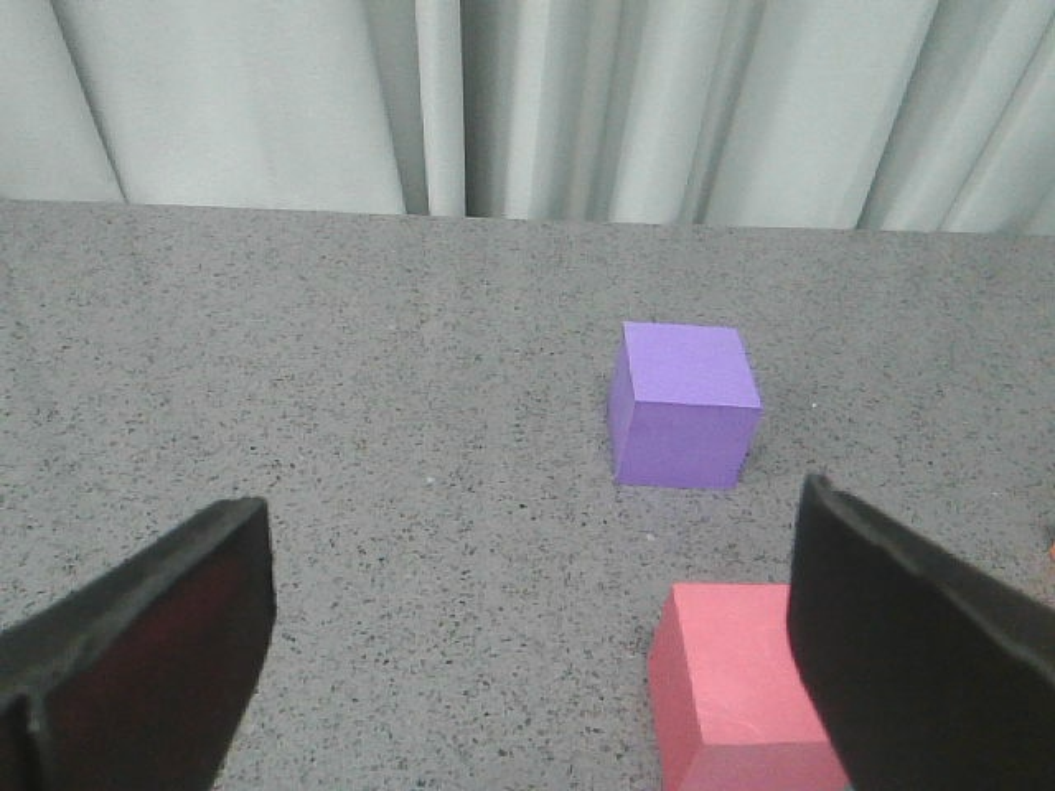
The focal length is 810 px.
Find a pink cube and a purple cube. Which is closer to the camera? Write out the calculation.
Pink cube: at (737, 725), depth ≈ 26.4 cm
Purple cube: at (683, 399), depth ≈ 38.0 cm
Depths: 26.4 < 38.0
Closer: pink cube
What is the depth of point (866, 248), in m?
0.610
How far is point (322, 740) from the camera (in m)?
0.309
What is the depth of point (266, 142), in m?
0.564
